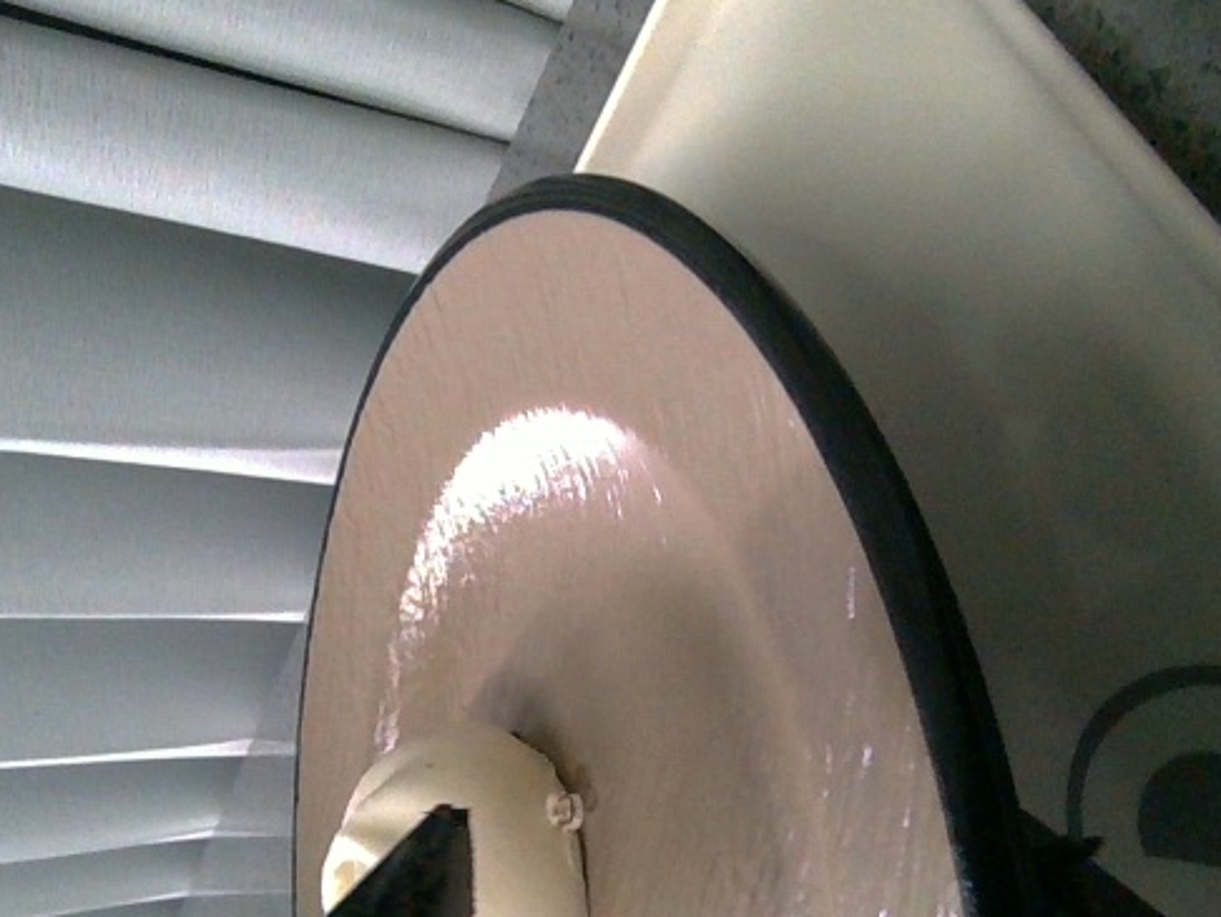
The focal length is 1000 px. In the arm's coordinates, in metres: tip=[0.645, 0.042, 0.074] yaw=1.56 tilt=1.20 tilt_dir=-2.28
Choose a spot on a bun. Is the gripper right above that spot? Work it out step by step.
Bun: pixel (513, 885)
Where the gripper would land: (817, 829)
Gap right in the image ≈ -0.061 m
Gap up in the image ≈ -0.014 m
Image right, in the arm's axes = (cos(yaw), sin(yaw)) = (cos(1.56), sin(1.56)) = (0.011, 1.000)
Image up, in the arm's axes = (-sin(yaw), cos(yaw)) = (-1.000, 0.011)
Move = gap right * image right + gap up * image up = -0.061 * (0.011, 1.000) + (-0.014) * (-1.000, 0.011) = (0.013, -0.061) m
Target = tip + move = (0.645, 0.042) + (0.013, -0.061) = (0.658, -0.019) m
Distance to move = sqrt(0.013^2 + (-0.061)^2) = 0.062 m
Lined up (within 0.02 m)? 0.062 >= 0.02, so no
